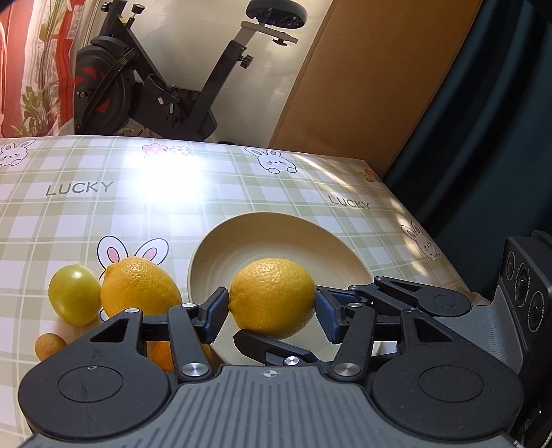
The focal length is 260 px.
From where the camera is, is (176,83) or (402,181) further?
(176,83)

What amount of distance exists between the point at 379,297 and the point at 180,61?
1.319 meters

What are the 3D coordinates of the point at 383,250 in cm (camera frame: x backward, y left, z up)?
(-36.3, -17.0, -2.6)

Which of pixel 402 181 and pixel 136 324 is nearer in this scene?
pixel 136 324

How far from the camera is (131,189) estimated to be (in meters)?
0.277

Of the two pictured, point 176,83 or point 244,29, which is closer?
point 244,29

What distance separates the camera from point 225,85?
111.7cm

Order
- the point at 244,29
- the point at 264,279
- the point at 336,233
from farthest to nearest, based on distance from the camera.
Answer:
the point at 244,29
the point at 336,233
the point at 264,279

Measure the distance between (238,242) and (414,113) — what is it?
1.793 feet

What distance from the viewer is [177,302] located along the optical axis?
0.172 m

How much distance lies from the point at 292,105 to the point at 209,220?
0.411 metres

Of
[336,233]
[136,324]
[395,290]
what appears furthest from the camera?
[336,233]

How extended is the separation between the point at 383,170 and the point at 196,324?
26.22 inches

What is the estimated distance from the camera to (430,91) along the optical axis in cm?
46.0

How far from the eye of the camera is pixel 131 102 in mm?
897

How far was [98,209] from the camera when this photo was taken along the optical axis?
239mm

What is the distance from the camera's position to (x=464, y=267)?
42.2cm

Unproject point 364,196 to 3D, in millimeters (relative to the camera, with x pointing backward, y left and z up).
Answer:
(-463, -177, 69)

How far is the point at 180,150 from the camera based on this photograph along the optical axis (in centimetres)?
36.9

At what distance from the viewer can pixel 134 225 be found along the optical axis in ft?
0.802

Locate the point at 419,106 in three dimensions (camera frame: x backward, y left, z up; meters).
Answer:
(-0.494, -0.360, 0.305)

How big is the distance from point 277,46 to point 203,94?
0.505 metres

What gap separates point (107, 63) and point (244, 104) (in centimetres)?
72.4
